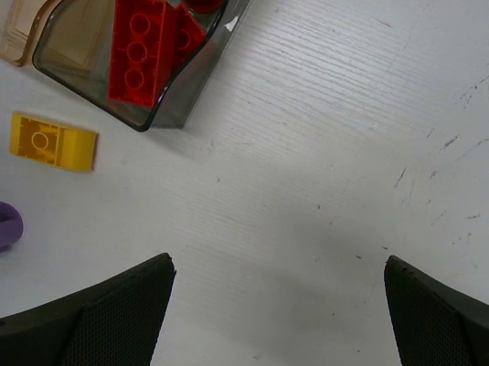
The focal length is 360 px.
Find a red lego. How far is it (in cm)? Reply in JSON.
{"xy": [144, 22], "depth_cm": 21.8}
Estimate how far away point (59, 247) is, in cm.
30.6
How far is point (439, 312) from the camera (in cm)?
9.4
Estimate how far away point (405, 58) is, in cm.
25.5
